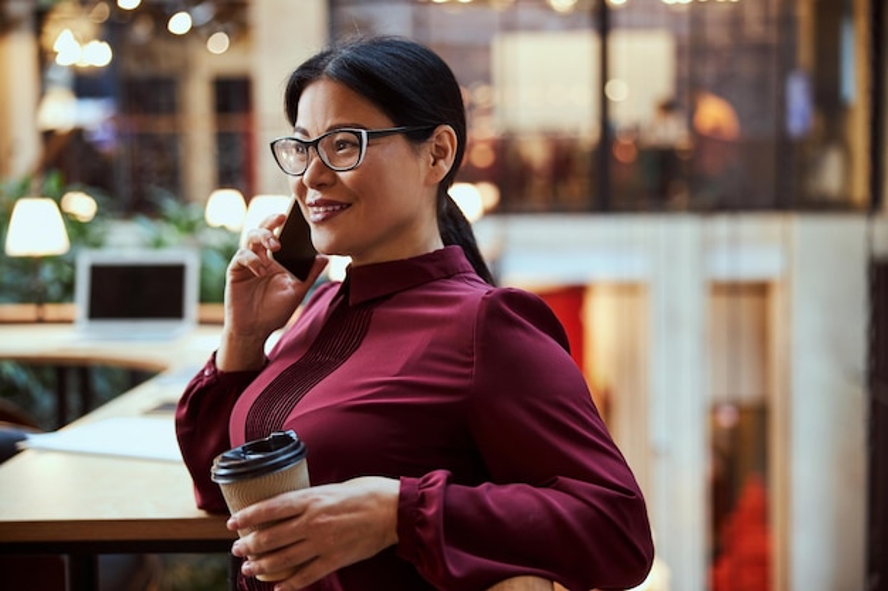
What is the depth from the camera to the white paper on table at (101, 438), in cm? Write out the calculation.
Opposite edges: (21, 444), (181, 455)
True size across the view ≈ 32.5 cm
Apparent size = sqrt((181 - 21)^2 + (455 - 444)^2) = 160 px
Focal length ≈ 1220 px
Depth = focal length * true size / apparent size = 1220 * 32.5 / 160 = 247.8 cm
